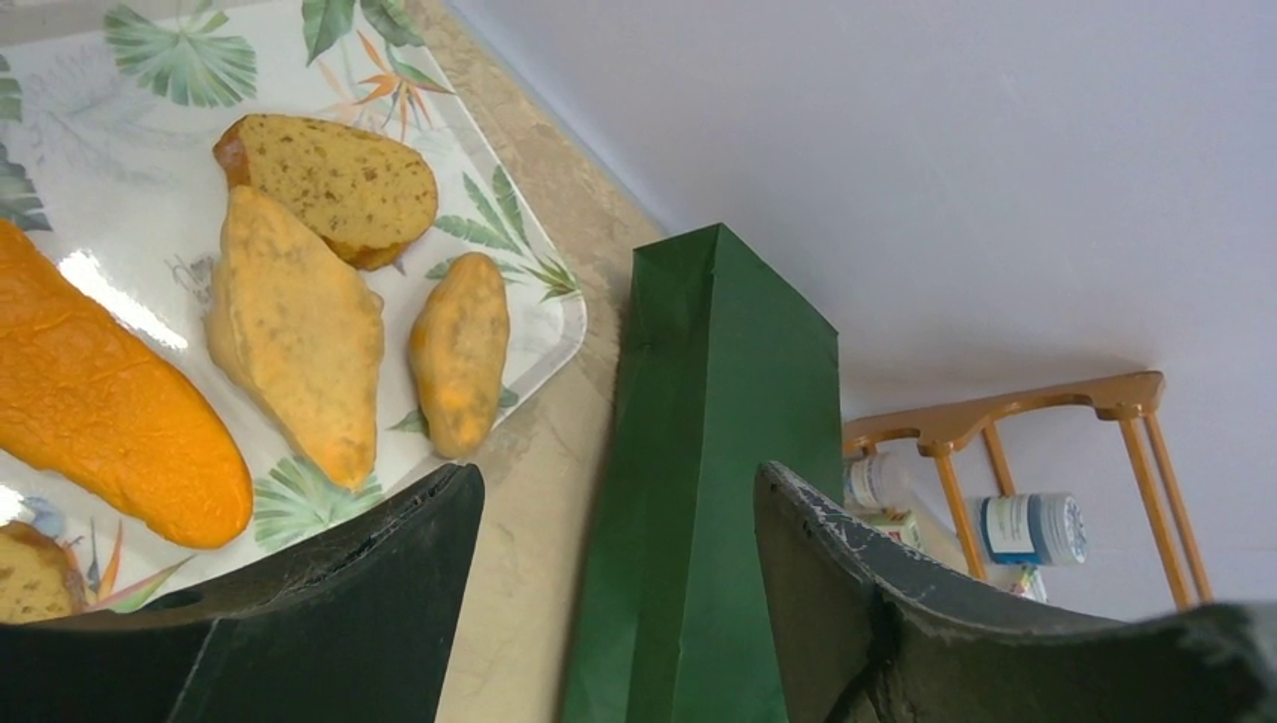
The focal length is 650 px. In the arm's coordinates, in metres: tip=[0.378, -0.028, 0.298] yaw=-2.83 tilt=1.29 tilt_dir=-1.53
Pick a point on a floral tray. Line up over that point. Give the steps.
Floral tray: pixel (106, 152)
Going straight down, the gripper lands at: (270, 541)
Offset right in the image ≈ -0.111 m
Offset up in the image ≈ 0.184 m
Image right, in the arm's axes = (cos(yaw), sin(yaw)) = (cos(-2.83), sin(-2.83)) = (-0.952, -0.307)
Image up, in the arm's axes = (-sin(yaw), cos(yaw)) = (0.307, -0.952)
Move = offset right * image right + offset up * image up = -0.111 * (-0.952, -0.307) + 0.184 * (0.307, -0.952) = (0.162, -0.141) m
Target = tip + move = (0.378, -0.028) + (0.162, -0.141) = (0.540, -0.169) m
Distance to move = sqrt(0.162^2 + (-0.141)^2) = 0.215 m
Lined up before the move (within 0.02 m)? 0.215 >= 0.02, so no
